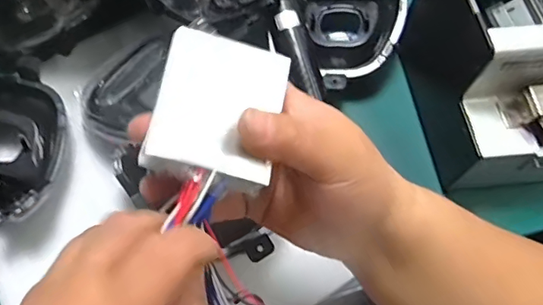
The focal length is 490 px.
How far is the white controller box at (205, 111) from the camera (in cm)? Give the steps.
Edges: (220, 36), (181, 179)
Physical span ≈ 7.5 cm
Span in the image = √((220 - 181)² + (179 - 36)²) = 148 px
Depth = focal length · physical span / span in the image = 490 · 7.5 / 148 = 24.8 cm
